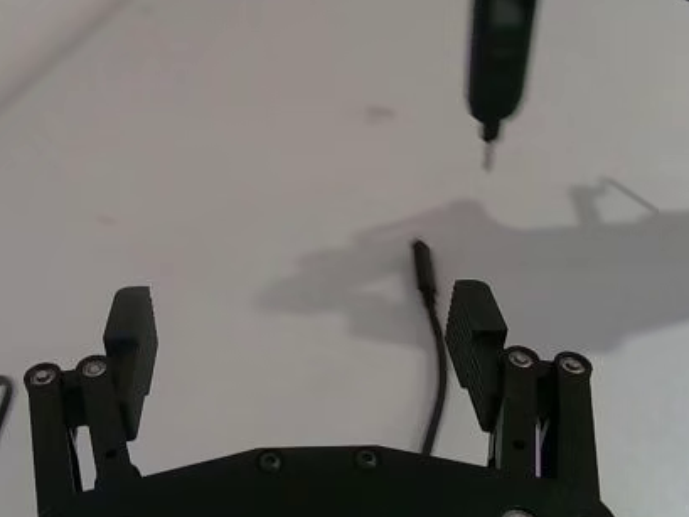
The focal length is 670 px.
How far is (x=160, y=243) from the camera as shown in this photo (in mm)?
416

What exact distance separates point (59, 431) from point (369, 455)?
0.221 feet

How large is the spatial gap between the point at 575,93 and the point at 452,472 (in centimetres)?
43.7

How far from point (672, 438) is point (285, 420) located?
0.177m

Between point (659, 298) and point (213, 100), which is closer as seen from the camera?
point (659, 298)

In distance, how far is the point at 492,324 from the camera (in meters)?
0.165

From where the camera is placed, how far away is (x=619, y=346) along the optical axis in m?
0.346

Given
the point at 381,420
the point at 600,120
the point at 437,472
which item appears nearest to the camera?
the point at 437,472

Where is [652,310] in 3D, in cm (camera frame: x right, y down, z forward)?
(16.0, 2.7, 36.1)

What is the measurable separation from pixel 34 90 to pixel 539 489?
55.8 centimetres

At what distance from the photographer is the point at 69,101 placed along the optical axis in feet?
1.767

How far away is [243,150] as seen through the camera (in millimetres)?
475

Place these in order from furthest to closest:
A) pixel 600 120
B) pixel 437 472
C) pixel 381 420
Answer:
1. pixel 600 120
2. pixel 381 420
3. pixel 437 472

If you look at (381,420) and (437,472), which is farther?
(381,420)

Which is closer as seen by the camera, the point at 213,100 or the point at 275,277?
the point at 275,277

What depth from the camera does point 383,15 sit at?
1.963 ft

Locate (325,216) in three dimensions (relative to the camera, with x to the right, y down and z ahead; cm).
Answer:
(-1.2, -2.6, 41.6)

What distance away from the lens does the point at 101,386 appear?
0.145m

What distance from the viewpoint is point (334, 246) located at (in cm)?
39.5

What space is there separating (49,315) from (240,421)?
14.1 centimetres

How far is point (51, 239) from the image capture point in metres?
0.419

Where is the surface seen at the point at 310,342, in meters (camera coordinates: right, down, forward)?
(-0.018, 0.044, 0.350)

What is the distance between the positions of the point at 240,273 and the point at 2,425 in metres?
0.154
